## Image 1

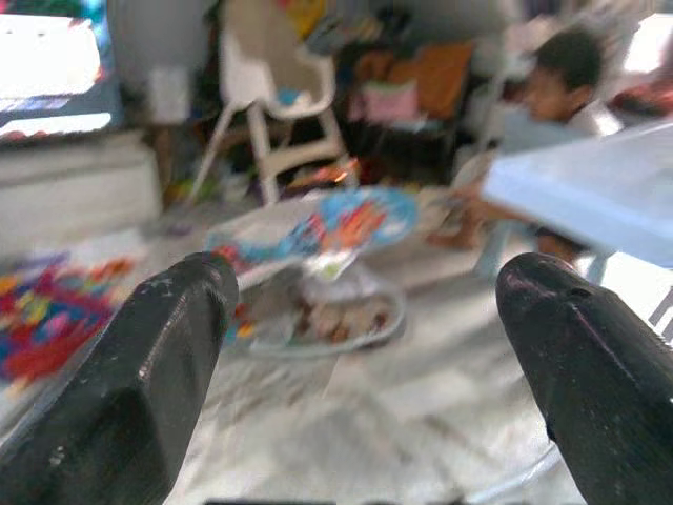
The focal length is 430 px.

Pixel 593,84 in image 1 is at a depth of 1.101 metres.
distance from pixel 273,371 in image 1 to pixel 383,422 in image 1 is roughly 0.315 metres
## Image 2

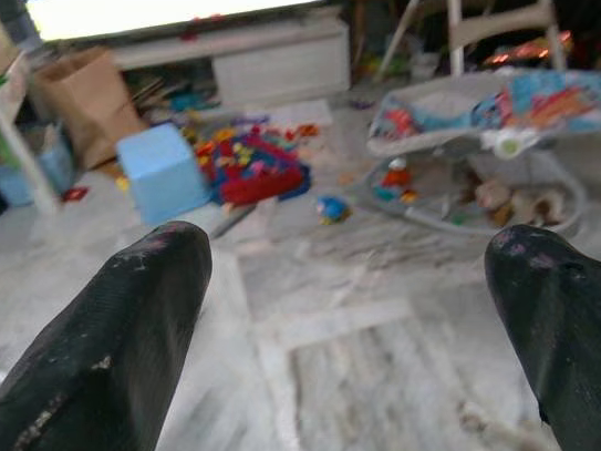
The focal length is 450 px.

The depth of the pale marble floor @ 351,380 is 0.935 metres.
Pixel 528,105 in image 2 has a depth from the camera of 1.243 metres.
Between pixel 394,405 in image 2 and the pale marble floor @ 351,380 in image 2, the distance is 0.100 metres.
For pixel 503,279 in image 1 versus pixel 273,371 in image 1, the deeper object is pixel 273,371 in image 1.
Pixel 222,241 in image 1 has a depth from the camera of 1.330 metres.
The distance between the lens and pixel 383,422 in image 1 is 1.043 metres.
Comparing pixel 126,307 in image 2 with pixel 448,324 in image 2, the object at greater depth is pixel 448,324 in image 2.
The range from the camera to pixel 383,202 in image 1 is 1.314 metres.
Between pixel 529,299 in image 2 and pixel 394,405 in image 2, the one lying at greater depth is pixel 394,405 in image 2.
